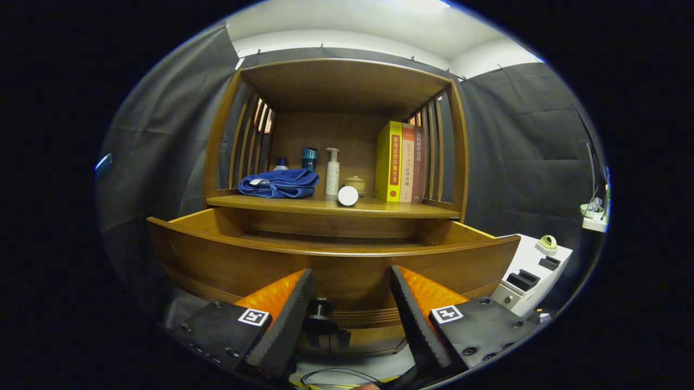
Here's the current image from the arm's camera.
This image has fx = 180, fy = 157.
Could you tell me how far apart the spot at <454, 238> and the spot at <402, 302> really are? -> ~25.4 cm
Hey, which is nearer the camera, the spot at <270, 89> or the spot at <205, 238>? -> The spot at <205, 238>
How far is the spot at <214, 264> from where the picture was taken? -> ~13.7 cm
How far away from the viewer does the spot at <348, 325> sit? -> ~14.4 cm
